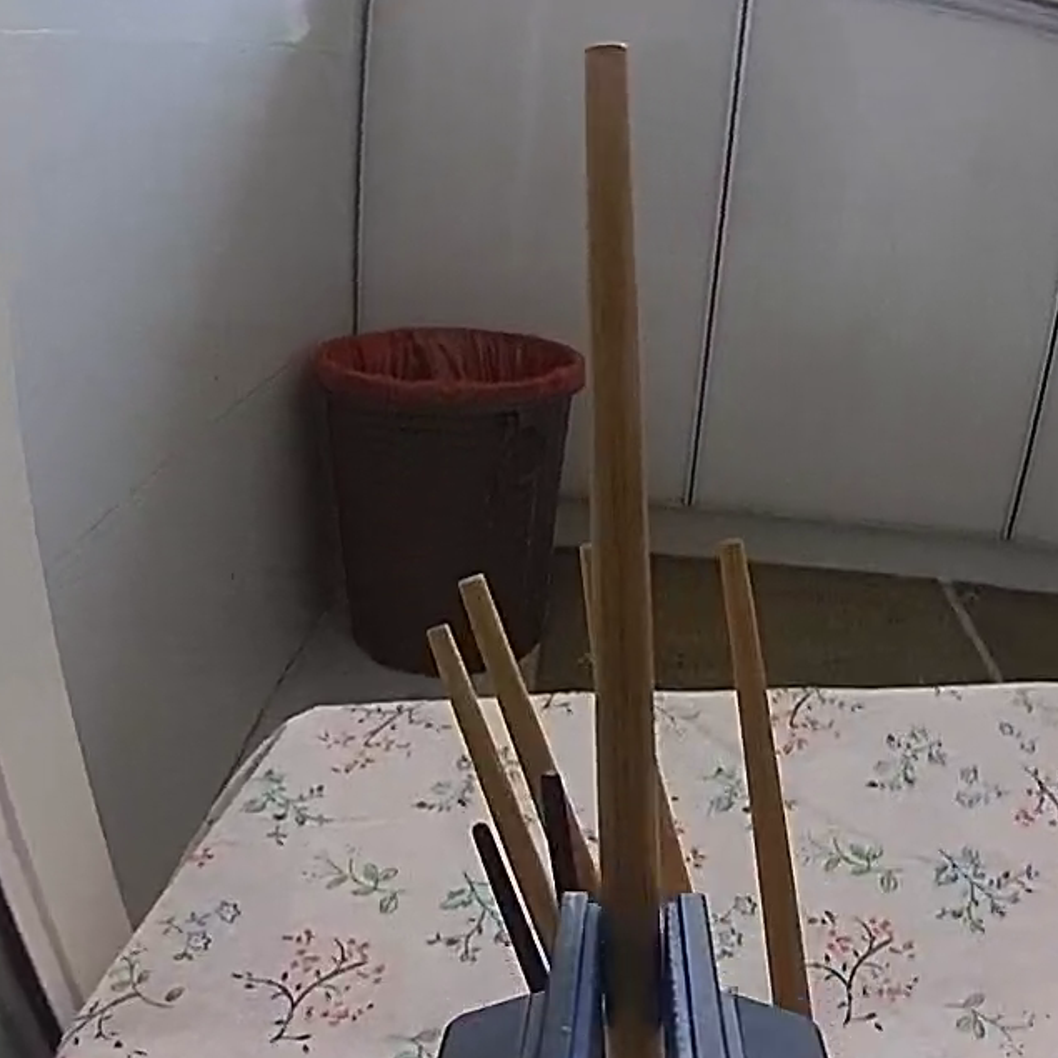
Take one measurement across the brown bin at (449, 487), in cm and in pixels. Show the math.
True size ≈ 22.8 cm
Edges: (324, 500), (558, 500)
Size in pixels = 558 − 324 = 234 px
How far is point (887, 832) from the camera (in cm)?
44.1
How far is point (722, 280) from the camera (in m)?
1.068
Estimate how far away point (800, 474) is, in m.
1.197
